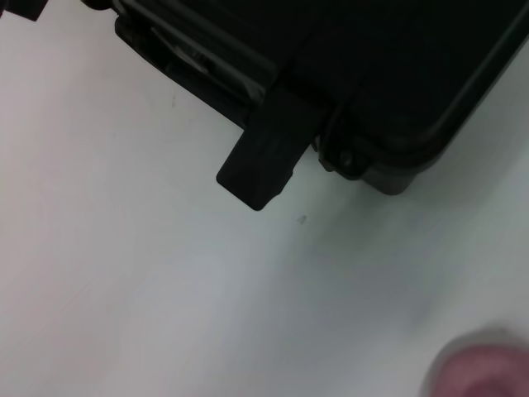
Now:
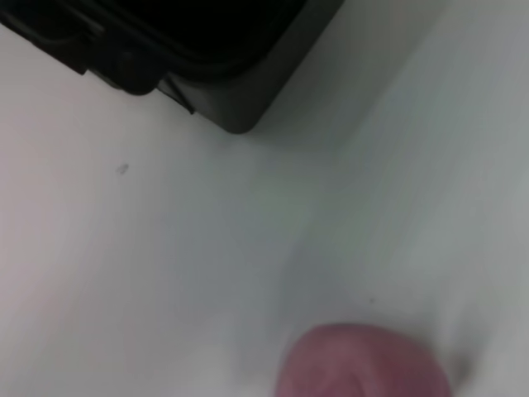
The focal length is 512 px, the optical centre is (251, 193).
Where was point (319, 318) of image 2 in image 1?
[457, 342]
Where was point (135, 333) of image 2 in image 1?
[309, 344]
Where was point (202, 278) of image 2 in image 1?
[361, 304]
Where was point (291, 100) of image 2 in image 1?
[434, 170]
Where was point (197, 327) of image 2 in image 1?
[357, 343]
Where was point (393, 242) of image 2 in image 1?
[520, 284]
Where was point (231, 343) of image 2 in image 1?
[384, 357]
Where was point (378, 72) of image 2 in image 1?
[506, 149]
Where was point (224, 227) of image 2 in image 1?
[379, 265]
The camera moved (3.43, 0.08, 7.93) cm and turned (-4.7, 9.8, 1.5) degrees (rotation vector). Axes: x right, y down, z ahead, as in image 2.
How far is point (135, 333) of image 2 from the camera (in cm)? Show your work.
Same point in image 1: (309, 344)
Lens distortion: small
Corrected for the turn = (309, 344) rotated by (4.7, -9.8, -1.5) degrees = (224, 298)
Parallax in x = 224 - 135 = 89 px
Pixels from centre = 224 - 251 = -27 px
Depth = (focal length * move right - pixels from centre * move ahead) / parallax = (512 * 3.43 - (-27) * 7.93) / 89 = (1756.16 - (-214.11)) / 89 = 1970.27 / 89 = 22.1 cm
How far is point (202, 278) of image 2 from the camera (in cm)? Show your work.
Same point in image 1: (361, 304)
Lens distortion: small
Corrected for the turn = (361, 304) rotated by (4.7, -9.8, -1.5) degrees = (273, 257)
Parallax in x = 273 - 202 = 71 px
Pixels from centre = 273 - 251 = 22 px
Depth = (focal length * move right - pixels from centre * move ahead) / parallax = (512 * 3.43 - 22 * 7.93) / 71 = (1756.16 - 174.46) / 71 = 1581.7 / 71 = 22.3 cm
